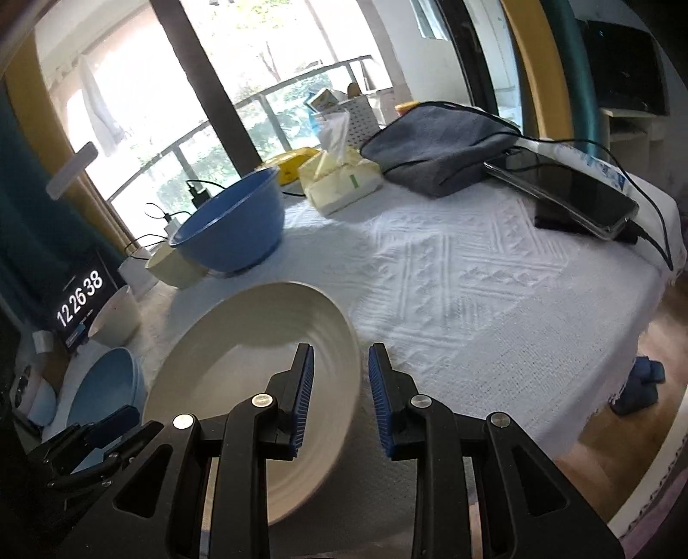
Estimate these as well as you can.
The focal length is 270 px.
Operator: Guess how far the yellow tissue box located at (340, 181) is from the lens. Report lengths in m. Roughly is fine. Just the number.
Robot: 0.31
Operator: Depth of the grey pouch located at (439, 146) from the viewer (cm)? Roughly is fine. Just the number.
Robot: 31
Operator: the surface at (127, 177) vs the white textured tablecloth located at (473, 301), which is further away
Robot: surface at (127, 177)
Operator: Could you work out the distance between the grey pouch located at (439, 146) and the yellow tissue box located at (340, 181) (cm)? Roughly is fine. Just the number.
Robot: 15
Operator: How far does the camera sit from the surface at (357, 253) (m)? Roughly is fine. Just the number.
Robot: 0.24
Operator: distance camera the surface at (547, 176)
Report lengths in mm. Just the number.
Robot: 183
